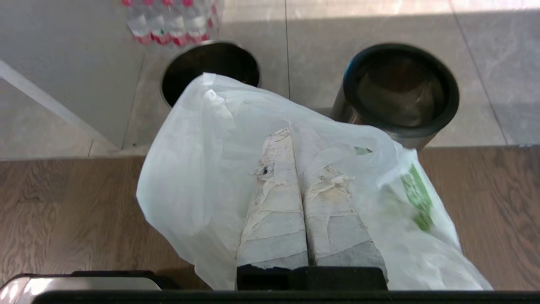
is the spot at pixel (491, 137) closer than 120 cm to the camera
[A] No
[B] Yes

[B]

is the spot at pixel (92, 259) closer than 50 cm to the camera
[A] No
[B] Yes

[A]

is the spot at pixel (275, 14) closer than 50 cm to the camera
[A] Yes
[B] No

[B]

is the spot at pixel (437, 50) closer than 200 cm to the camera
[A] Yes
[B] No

[A]

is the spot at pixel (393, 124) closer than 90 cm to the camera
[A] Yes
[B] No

[A]

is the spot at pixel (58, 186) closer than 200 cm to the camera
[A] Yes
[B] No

[A]

